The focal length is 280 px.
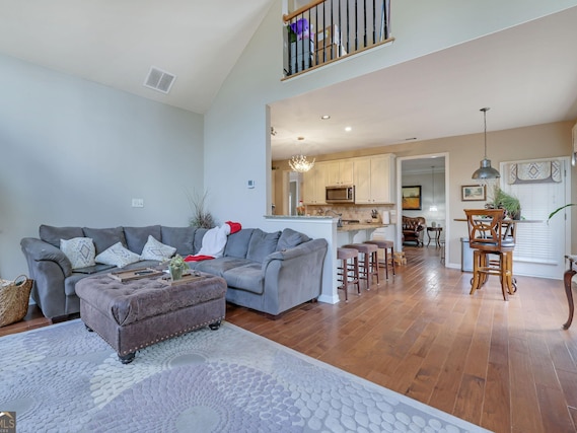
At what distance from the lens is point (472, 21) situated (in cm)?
266

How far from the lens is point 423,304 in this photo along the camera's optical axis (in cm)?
353

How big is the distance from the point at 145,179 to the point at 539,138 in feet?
22.2

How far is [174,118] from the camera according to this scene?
16.1ft

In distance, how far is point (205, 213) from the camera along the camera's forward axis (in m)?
5.17

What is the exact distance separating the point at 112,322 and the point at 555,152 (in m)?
6.79

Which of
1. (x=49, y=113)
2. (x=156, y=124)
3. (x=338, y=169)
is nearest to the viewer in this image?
(x=49, y=113)

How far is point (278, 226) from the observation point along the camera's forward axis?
161 inches

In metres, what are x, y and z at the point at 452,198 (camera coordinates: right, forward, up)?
(3.31, 5.89, 0.37)

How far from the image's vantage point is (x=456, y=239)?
19.0 ft

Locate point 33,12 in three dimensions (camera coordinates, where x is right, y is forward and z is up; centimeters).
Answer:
(-283, 300, 226)

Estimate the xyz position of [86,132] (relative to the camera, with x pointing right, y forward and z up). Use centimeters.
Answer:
(-285, 385, 119)

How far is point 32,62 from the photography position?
11.1 ft

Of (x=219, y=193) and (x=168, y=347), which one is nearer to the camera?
(x=168, y=347)

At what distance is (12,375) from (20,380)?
123 mm

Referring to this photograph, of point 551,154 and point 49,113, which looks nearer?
point 49,113

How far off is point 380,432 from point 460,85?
12.4ft

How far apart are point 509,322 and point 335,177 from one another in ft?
16.3

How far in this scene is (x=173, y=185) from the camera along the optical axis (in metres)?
4.89

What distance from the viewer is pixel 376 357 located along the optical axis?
2242 mm

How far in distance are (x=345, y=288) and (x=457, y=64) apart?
9.12 ft

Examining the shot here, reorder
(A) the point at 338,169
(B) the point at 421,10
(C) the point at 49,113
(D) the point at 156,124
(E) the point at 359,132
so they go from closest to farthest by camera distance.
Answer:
(B) the point at 421,10 → (C) the point at 49,113 → (D) the point at 156,124 → (E) the point at 359,132 → (A) the point at 338,169

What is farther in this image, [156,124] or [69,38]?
[156,124]
